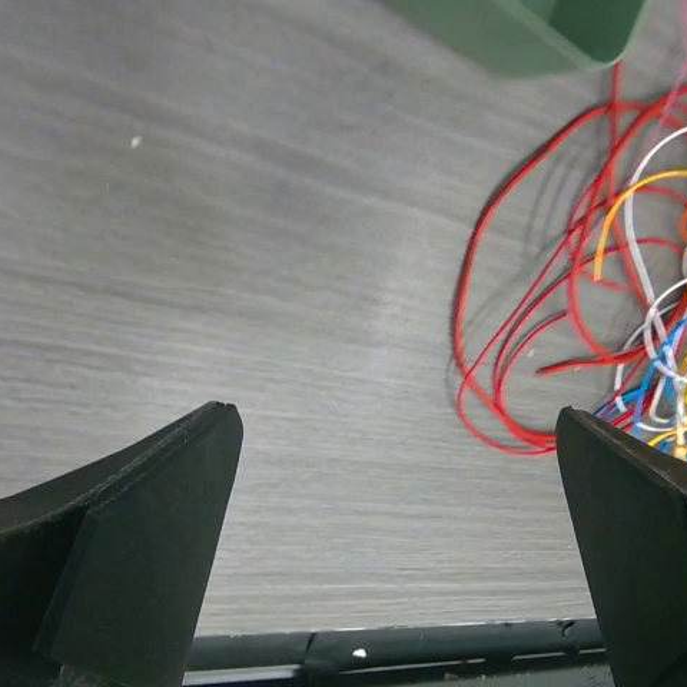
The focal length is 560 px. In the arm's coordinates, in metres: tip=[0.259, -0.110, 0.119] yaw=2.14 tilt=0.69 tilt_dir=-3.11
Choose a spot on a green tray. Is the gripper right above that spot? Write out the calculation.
Green tray: at (514, 36)
Going straight down, the gripper lands at: (301, 321)
Offset right in the picture ≈ 0.067 m
Offset up in the picture ≈ 0.107 m
Picture right, in the arm's axes = (cos(yaw), sin(yaw)) = (cos(2.14), sin(2.14)) = (-0.539, 0.842)
Picture up, in the arm's axes = (-sin(yaw), cos(yaw)) = (-0.842, -0.539)
Move = offset right · picture right + offset up · picture up = 0.067 · (-0.539, 0.842) + 0.107 · (-0.842, -0.539) = (-0.126, -0.001) m
Target = tip + move = (0.259, -0.110) + (-0.126, -0.001) = (0.133, -0.111) m
Distance to move = √((-0.126)² + (-0.001)²) = 0.126 m
Lined up (within 0.02 m)? 0.126 ≥ 0.02, so no
